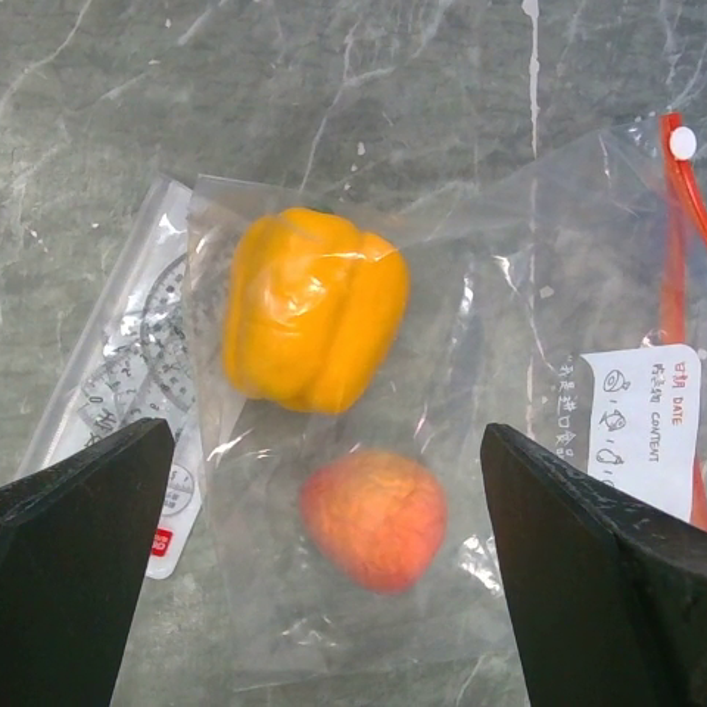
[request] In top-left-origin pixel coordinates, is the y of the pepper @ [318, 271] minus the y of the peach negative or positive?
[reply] Negative.
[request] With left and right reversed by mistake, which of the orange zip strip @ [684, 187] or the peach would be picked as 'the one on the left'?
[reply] The orange zip strip.
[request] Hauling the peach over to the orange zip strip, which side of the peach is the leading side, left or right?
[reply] Right.
